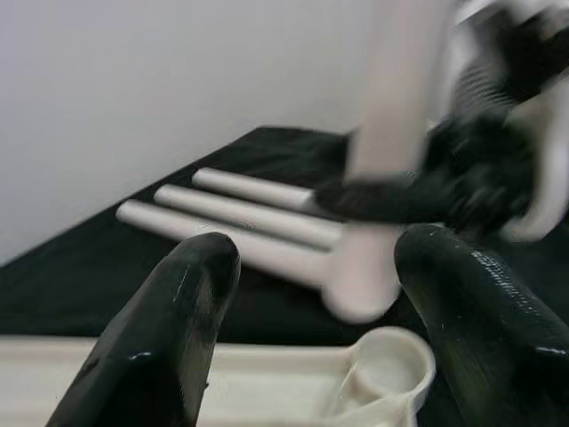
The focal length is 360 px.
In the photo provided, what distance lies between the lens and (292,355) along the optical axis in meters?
0.277

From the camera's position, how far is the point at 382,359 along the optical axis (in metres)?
0.262

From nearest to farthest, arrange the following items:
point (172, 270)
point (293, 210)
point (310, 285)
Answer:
point (172, 270) → point (310, 285) → point (293, 210)

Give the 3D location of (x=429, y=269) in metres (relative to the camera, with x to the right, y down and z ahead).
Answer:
(0.032, 0.014, 0.084)

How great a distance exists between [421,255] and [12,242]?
1.530 ft

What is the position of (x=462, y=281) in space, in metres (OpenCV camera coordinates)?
(0.034, 0.014, 0.071)

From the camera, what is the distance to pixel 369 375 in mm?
252

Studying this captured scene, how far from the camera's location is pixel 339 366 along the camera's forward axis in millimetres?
263

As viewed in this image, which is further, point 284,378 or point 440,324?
point 284,378

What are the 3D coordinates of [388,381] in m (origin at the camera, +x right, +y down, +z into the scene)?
(0.069, 0.119, 0.251)

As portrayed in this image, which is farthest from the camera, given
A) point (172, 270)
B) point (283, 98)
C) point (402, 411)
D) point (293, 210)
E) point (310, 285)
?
point (283, 98)

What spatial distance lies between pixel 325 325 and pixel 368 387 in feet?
0.210

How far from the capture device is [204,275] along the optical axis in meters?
0.076

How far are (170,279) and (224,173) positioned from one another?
53.4 cm

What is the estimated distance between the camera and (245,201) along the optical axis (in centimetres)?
48.4

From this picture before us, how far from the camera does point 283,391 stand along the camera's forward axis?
0.256 metres

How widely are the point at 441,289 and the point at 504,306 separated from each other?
1.7 centimetres

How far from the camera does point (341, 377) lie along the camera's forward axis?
0.259m

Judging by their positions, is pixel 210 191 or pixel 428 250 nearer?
pixel 428 250

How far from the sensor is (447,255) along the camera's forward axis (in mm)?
79

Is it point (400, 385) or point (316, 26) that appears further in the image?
point (316, 26)

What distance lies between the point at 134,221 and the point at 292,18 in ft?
1.869

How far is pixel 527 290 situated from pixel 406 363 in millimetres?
222
